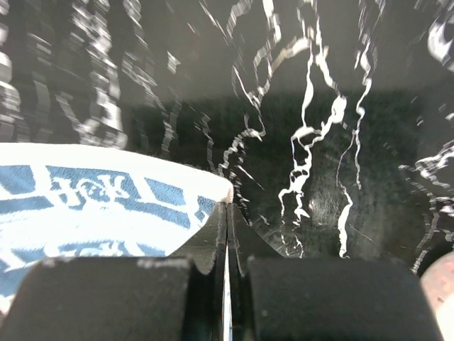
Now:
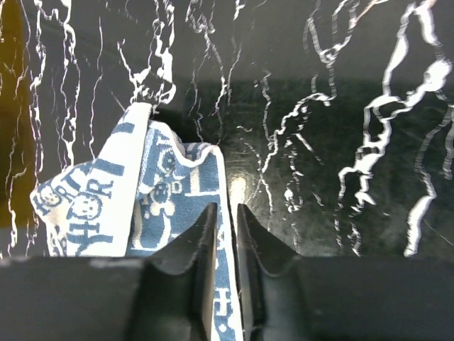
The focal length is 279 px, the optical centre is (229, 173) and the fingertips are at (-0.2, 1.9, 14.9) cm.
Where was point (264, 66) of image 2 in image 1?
[202, 110]
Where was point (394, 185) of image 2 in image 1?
[322, 199]
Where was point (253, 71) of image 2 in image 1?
[192, 115]
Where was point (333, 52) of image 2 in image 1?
[259, 96]
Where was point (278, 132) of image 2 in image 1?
[222, 166]
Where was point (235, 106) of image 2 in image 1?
[181, 147]
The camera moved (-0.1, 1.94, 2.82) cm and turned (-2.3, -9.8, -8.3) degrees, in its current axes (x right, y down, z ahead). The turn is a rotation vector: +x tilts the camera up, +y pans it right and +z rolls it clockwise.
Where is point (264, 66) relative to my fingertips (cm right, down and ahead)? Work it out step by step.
In image 1: (202, 110)
Lens distortion: small
With the camera's turn undone = (202, 110) rotated by (2.3, 9.8, 8.3) degrees = (260, 98)
Shift in y = 98 − 66 = 32 px
Pixels from centre = 98 − 173 = -75 px
Depth = (focal length × move down − pixels from centre × move ahead) / shift = (279 × 1.94 − (-75) × 2.82) / 32 = (541.26 − (-211.5)) / 32 = 752.76 / 32 = 23.5 cm
Right of the camera = (x − centre x) × depth / focal length = (264 − 229) × 23.5 / 279 = 2.9 cm
Down from the camera = (y − centre y) × depth / focal length = (66 − 173) × 23.5 / 279 = -9.0 cm
From the fingertips = (right, down, depth) − fingertips = (2.9, -9.0, 23.5) − (-0.2, 1.9, 14.9) = (3.1, -10.9, 8.6) cm
Would the fingertips close on that exact spot? no
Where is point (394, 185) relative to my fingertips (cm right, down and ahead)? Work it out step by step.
In image 1: (322, 199)
Lens distortion: small
With the camera's turn undone = (322, 199) rotated by (2.3, 9.8, 8.3) degrees = (374, 207)
Shift in y = 207 − 185 = 22 px
Pixels from centre = 207 − 173 = 34 px
Depth = (focal length × move down − pixels from centre × move ahead) / shift = (279 × 1.94 − 34 × 2.82) / 22 = (541.26 − 95.88) / 22 = 445.38 / 22 = 20.2 cm
Right of the camera = (x − centre x) × depth / focal length = (394 − 229) × 20.2 / 279 = 11.9 cm
Down from the camera = (y − centre y) × depth / focal length = (185 − 173) × 20.2 / 279 = 0.9 cm
From the fingertips = (right, down, depth) − fingertips = (11.9, 0.9, 20.2) − (-0.2, 1.9, 14.9) = (12.1, -1.0, 5.3) cm
Would the fingertips close on that exact spot? no
